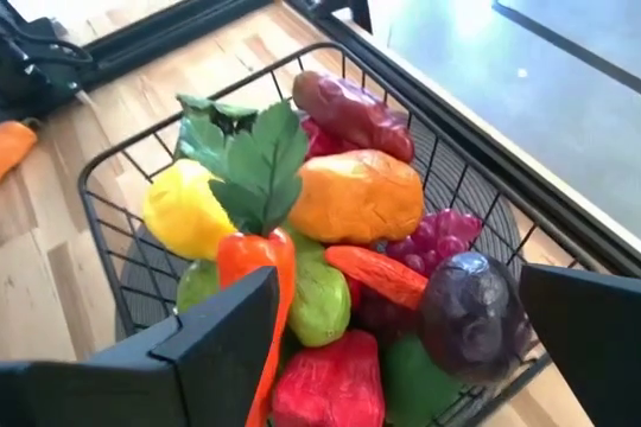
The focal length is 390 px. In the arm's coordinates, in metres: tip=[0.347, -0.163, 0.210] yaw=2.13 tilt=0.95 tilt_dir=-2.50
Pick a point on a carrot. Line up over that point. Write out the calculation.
Carrot: at (362, 265)
Going straight down, the gripper lands at: (410, 375)
Gap right in the picture ~ -0.023 m
Gap up in the picture ~ 0.055 m
Picture right, in the arm's axes = (cos(yaw), sin(yaw)) = (cos(2.13), sin(2.13)) = (-0.531, 0.848)
Picture up, in the arm's axes = (-sin(yaw), cos(yaw)) = (-0.848, -0.531)
Move = gap right * picture right + gap up * picture up = -0.023 * (-0.531, 0.848) + 0.055 * (-0.848, -0.531) = (-0.034, -0.049) m
Target = tip + move = (0.347, -0.163) + (-0.034, -0.049) = (0.313, -0.212) m
Distance to move = sqrt((-0.034)**2 + (-0.049)**2) = 0.060 m
Lined up before moving (within 0.02 m)? 0.060 >= 0.02, so no
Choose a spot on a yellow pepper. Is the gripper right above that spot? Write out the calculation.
Yellow pepper: at (188, 223)
Going straight down, the gripper lands at: (410, 375)
Gap right in the picture ~ -0.120 m
Gap up in the picture ~ 0.070 m
Picture right, in the arm's axes = (cos(yaw), sin(yaw)) = (cos(2.13), sin(2.13)) = (-0.531, 0.848)
Picture up, in the arm's axes = (-sin(yaw), cos(yaw)) = (-0.848, -0.531)
Move = gap right * picture right + gap up * picture up = -0.120 * (-0.531, 0.848) + 0.070 * (-0.848, -0.531) = (0.004, -0.139) m
Target = tip + move = (0.347, -0.163) + (0.004, -0.139) = (0.351, -0.302) m
Distance to move = sqrt(0.004**2 + (-0.139)**2) = 0.139 m
Lined up (within 0.02 m)? 0.139 >= 0.02, so no
